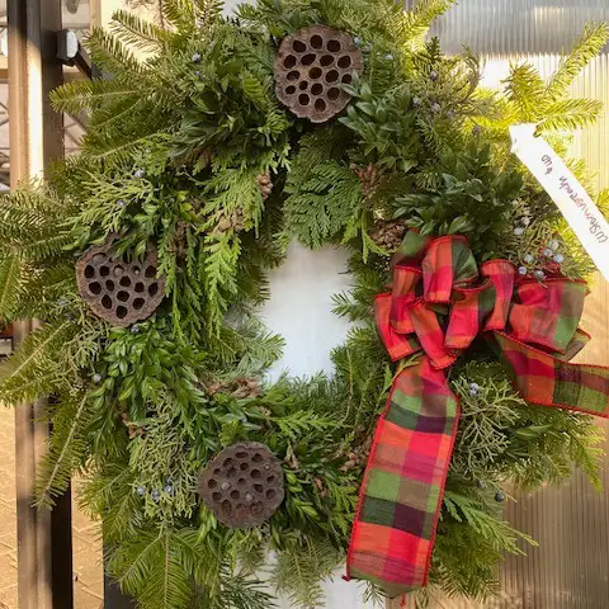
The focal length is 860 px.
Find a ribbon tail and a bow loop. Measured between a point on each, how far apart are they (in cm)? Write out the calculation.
Ribbon tail: pixel (405, 481), depth ≈ 67.2 cm
Bow loop: pixel (548, 314), depth ≈ 67.0 cm
Difference across the image ≈ 17.3 cm
Depth difference = 67.2 − 67.0 = 0.2 cm
Distance = √(difference across the image² + depth difference²) = √(17.3² + 0.2²) = 17.3 cm
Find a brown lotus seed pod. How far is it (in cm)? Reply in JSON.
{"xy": [316, 71], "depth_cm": 67.6}
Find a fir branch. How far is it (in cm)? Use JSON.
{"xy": [64, 449], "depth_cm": 70.7}
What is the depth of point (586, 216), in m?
0.64
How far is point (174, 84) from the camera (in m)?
0.69
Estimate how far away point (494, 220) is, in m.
0.67
